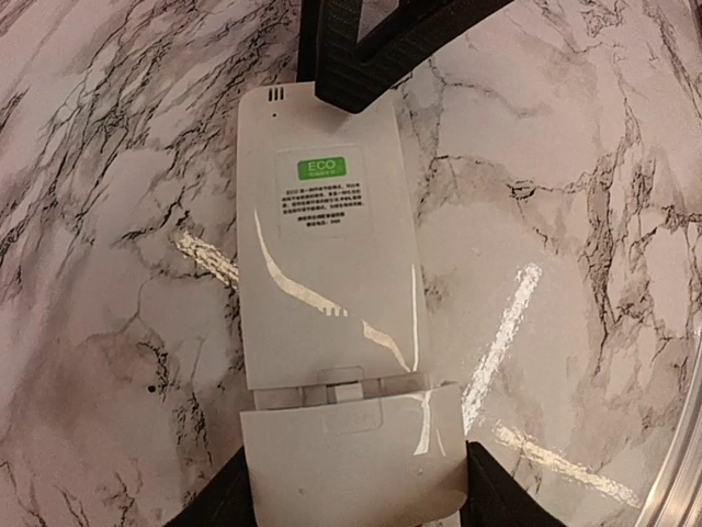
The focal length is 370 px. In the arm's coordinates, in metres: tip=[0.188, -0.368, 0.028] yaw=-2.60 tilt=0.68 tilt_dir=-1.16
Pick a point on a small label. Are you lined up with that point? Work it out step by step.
Small label: pixel (332, 167)
Where the gripper would land if lowered straight down: (361, 463)
Gap right in the image ≈ -0.008 m
Gap up in the image ≈ 0.088 m
Image right, in the arm's axes = (cos(yaw), sin(yaw)) = (cos(-2.60), sin(-2.60)) = (-0.857, -0.516)
Image up, in the arm's axes = (-sin(yaw), cos(yaw)) = (0.516, -0.857)
Move = gap right · image right + gap up · image up = -0.008 · (-0.857, -0.516) + 0.088 · (0.516, -0.857) = (0.052, -0.071) m
New position = tip + move = (0.188, -0.368) + (0.052, -0.071) = (0.240, -0.439) m
Distance to move = √(0.052² + (-0.071)²) = 0.088 m
Lined up (within 0.02 m)? 0.088 ≥ 0.02, so no
